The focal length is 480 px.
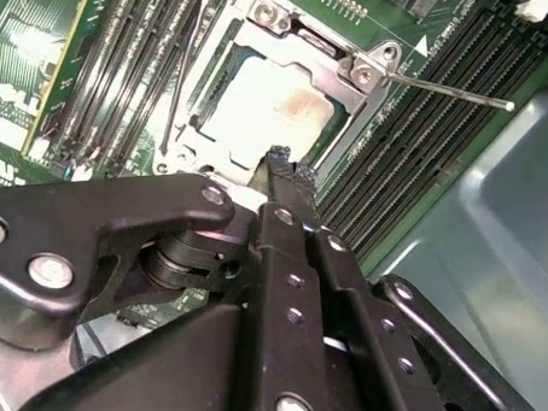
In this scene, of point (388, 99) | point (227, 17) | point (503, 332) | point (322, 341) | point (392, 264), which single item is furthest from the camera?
point (392, 264)

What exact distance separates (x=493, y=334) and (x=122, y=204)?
0.457ft

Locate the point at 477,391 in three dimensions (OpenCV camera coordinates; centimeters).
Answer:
(4.1, 3.8, 9.8)

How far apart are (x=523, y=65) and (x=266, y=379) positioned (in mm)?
186

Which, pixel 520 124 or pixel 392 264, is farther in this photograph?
pixel 392 264

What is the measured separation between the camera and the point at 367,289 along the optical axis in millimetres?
107

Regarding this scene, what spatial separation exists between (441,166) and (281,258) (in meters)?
0.14

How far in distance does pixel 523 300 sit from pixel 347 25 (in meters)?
0.12

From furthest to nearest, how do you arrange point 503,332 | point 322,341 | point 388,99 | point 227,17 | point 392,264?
point 392,264 → point 388,99 → point 227,17 → point 503,332 → point 322,341

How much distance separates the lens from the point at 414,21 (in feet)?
0.63

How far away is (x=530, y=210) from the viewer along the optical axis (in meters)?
0.19

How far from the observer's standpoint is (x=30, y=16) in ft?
0.60

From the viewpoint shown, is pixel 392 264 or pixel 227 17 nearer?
pixel 227 17

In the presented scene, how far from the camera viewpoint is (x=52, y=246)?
7.2 cm

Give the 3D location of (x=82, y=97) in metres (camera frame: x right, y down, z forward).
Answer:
(-0.080, -0.045, 0.196)

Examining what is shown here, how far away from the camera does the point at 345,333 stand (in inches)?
3.76

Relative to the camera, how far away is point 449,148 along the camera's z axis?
8.52 inches

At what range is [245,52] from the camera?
0.19 m

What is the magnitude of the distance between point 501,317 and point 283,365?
0.13 meters

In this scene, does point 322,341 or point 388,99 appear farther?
point 388,99

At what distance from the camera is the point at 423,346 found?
0.356 ft

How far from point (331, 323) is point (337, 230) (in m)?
0.14

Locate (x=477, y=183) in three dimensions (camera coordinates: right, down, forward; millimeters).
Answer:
(91, -10, 220)
